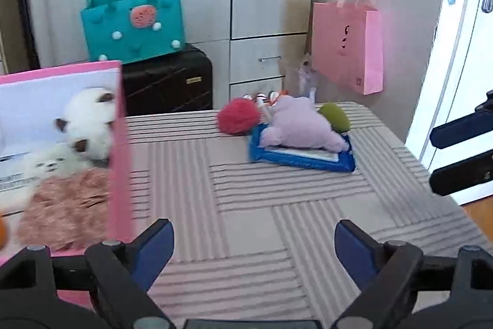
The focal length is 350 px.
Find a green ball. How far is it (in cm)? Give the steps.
Position in the image: (335, 117)
Opposite edges: (324, 103), (347, 130)
Size in the image = √((347 − 324)² + (130 − 103)²) = 35 px
Actual size ≈ 5.0 cm
Distance from the camera = focal length × actual size ÷ size in the image = 350 × 5.0 ÷ 35 = 50.0 cm
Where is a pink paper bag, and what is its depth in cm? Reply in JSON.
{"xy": [347, 47], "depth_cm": 103.6}
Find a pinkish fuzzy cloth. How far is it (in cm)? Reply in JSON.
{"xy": [68, 207], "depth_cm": 27.7}
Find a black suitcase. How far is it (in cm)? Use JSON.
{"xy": [168, 82], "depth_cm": 100.8}
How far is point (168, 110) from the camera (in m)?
1.057
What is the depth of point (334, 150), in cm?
42.0
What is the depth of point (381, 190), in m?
0.387
